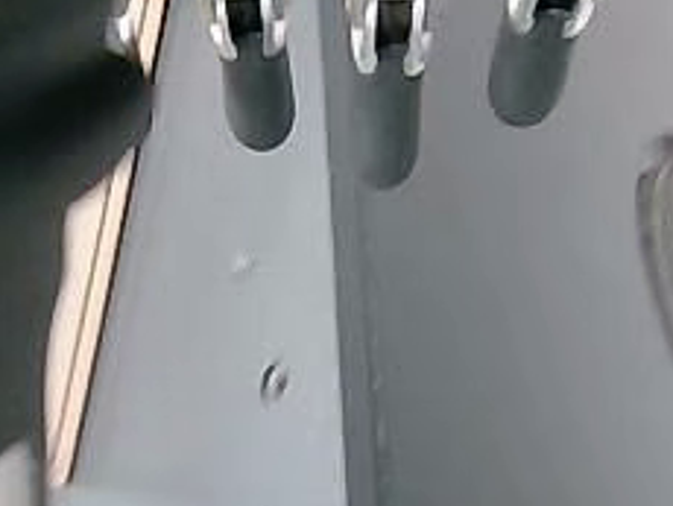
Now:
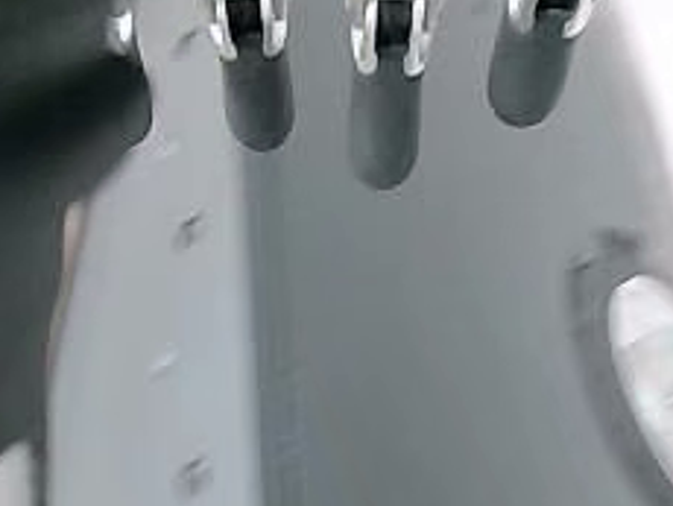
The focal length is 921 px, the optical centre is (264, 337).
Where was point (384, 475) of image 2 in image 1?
[457, 385]
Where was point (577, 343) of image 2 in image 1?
[644, 253]
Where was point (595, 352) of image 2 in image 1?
[659, 262]
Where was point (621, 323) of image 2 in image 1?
out of view
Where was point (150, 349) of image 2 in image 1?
[220, 253]
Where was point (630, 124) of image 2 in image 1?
out of view
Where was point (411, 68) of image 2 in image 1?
on the gripper
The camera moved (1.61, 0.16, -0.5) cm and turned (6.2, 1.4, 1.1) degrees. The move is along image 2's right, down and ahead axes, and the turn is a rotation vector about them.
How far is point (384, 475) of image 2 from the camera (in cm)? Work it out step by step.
Same point in image 1: (457, 385)
Lens distortion: small
Corrected for the turn = (457, 385) rotated by (-6.2, -1.4, -1.1) degrees = (438, 482)
Parallax in x = 438 − 384 = 54 px
Pixels from centre = 438 − 264 = 174 px
Depth = (focal length × move right − pixels from centre × move ahead) ÷ parallax = (921 × 1.61 − 174 × (-0.5)) ÷ 54 = (1482.81 − (-87)) ÷ 54 = 1569.81 ÷ 54 = 29.1 cm
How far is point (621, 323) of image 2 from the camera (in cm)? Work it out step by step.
Same point in image 1: out of view, so can't triangulate
Depth ≈ 53.3 cm
